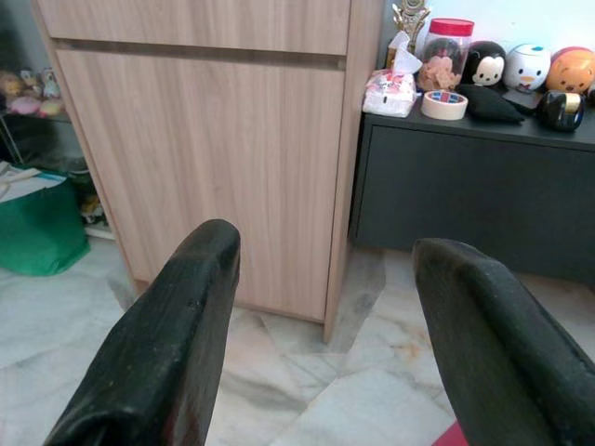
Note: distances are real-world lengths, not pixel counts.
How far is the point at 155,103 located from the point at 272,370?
26.09 inches

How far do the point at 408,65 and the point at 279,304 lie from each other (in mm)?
626

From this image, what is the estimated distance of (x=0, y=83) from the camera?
3.634 ft

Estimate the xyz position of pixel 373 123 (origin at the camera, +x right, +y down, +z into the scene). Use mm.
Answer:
(154, -211, 799)

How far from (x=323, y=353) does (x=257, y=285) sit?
0.814 feet

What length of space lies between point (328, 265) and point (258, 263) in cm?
16.7

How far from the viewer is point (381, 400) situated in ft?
2.886

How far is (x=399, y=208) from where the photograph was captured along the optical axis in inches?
35.38

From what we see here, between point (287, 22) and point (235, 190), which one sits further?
point (235, 190)

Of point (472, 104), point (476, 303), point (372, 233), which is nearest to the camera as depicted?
point (476, 303)

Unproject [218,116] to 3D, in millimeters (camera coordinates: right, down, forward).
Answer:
(-148, -194, 688)

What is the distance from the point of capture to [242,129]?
694 millimetres

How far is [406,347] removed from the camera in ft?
3.290

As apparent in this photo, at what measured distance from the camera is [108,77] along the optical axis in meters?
0.698

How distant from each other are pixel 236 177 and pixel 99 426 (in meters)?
0.714

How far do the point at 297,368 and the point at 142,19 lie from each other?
0.808 meters

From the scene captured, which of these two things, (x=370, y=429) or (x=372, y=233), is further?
(x=372, y=233)

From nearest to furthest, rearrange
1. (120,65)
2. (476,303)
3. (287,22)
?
(476,303), (287,22), (120,65)

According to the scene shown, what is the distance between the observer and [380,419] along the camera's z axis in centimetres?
84.3

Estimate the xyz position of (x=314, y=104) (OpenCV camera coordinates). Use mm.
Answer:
(24, -197, 629)

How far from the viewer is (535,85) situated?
940mm

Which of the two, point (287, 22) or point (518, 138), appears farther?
point (518, 138)

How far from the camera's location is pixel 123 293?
1.121 m
